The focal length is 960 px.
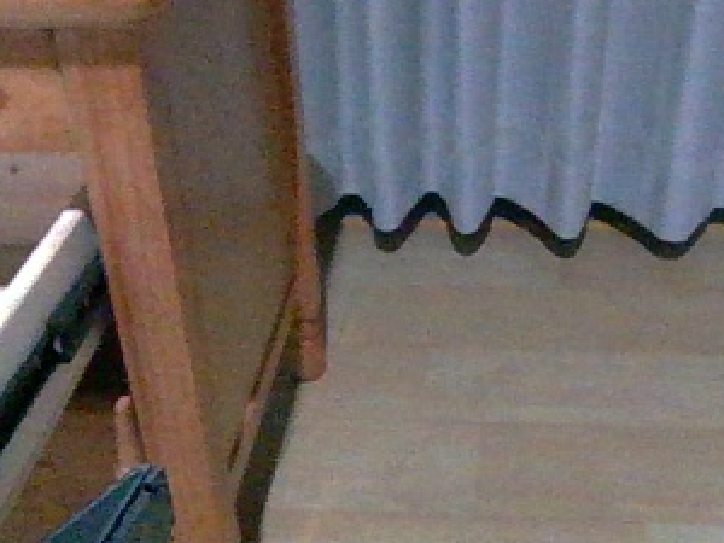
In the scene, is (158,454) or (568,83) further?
(568,83)

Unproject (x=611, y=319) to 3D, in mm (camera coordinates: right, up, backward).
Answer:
(284, -55, -1067)

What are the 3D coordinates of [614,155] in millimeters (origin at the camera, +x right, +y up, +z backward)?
(304, 139, -1132)

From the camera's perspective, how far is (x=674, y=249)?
1.182 metres

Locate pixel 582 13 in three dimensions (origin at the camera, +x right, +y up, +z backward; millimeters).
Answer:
(234, 273, -1000)

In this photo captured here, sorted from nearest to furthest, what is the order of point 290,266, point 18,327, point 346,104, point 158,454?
point 18,327
point 158,454
point 290,266
point 346,104

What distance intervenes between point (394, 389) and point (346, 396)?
5.0 cm

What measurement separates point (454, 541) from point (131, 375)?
366 millimetres

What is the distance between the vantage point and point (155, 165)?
49.2 centimetres

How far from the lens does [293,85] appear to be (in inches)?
33.20

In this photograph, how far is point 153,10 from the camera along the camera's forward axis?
0.459 m

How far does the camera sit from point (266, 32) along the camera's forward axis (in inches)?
30.99

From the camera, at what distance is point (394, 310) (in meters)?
1.117

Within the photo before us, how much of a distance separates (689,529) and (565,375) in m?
0.235

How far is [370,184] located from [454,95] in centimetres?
15.4

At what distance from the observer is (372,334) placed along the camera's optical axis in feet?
3.537

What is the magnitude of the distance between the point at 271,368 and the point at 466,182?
1.517 feet

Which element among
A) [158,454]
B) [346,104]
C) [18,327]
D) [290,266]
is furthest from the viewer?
[346,104]

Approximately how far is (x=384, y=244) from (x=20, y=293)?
31.32 inches

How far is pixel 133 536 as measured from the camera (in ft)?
0.307

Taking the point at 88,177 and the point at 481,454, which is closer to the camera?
the point at 88,177

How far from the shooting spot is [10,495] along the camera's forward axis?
43.6cm

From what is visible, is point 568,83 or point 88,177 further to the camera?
point 568,83
